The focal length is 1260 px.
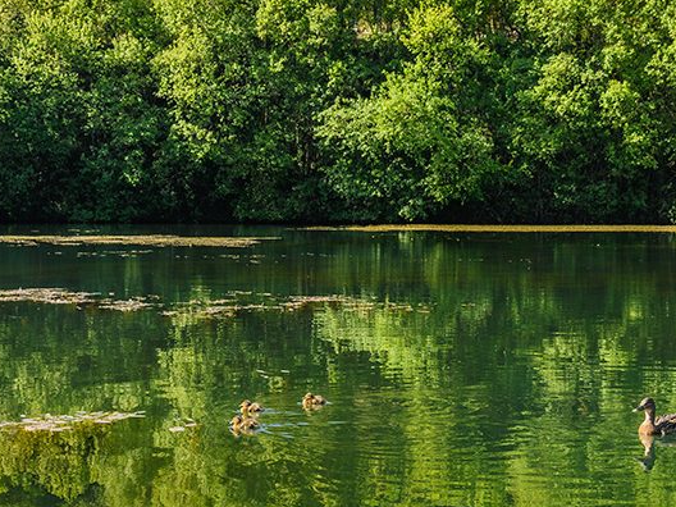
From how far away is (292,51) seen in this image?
55824 millimetres

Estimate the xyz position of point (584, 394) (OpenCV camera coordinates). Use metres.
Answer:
(3.04, 1.75, 15.51)

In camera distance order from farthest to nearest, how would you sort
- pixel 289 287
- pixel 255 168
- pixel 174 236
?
pixel 255 168, pixel 174 236, pixel 289 287

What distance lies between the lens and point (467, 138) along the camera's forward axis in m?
52.2

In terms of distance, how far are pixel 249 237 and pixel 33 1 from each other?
2220 centimetres

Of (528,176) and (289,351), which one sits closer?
(289,351)

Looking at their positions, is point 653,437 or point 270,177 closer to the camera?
point 653,437

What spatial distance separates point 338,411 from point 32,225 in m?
41.8

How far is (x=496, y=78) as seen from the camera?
54861mm

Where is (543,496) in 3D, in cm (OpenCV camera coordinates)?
(179, 212, 1099)

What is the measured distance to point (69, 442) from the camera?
13282 mm

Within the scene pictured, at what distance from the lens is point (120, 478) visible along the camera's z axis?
1182 cm

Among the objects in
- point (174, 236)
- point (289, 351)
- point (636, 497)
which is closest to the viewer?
point (636, 497)

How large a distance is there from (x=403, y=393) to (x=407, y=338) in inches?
190

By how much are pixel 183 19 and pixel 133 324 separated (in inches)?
1456

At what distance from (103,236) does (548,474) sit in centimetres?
3662

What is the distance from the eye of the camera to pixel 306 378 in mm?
16806

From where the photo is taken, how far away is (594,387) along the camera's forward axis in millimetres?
16027

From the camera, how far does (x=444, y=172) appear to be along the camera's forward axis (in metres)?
52.8

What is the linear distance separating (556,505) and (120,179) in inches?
1876

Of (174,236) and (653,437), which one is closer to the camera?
(653,437)

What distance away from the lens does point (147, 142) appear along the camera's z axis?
185ft

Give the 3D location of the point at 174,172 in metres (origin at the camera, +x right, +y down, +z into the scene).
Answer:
(-7.31, -3.65, 56.81)
